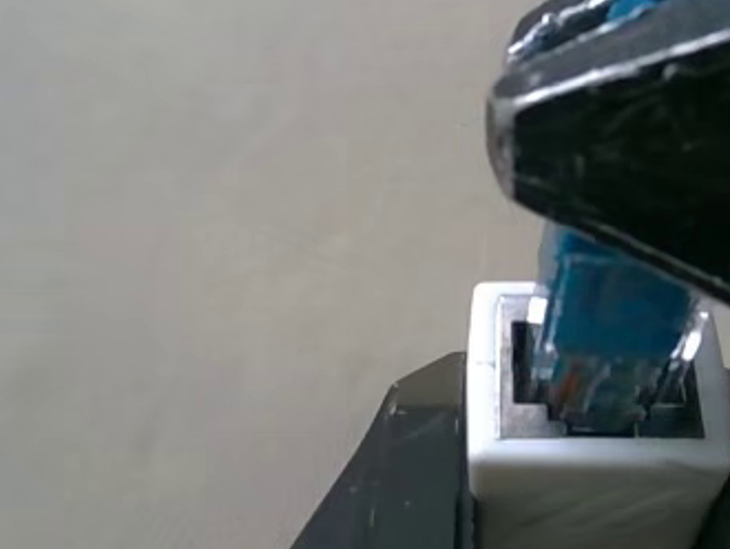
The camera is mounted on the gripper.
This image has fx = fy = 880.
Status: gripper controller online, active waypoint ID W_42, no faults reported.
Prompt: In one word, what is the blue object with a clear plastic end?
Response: Connector

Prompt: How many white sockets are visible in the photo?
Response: One white socket

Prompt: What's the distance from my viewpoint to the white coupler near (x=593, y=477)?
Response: about 0.066 m

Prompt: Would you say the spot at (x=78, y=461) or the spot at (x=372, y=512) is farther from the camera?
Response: the spot at (x=78, y=461)

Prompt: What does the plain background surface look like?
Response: A plain, greyish-beige surface

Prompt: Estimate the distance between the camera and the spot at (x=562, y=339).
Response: about 0.062 m

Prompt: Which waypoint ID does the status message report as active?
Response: W_42

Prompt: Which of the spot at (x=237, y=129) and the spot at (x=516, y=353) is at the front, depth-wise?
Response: the spot at (x=516, y=353)

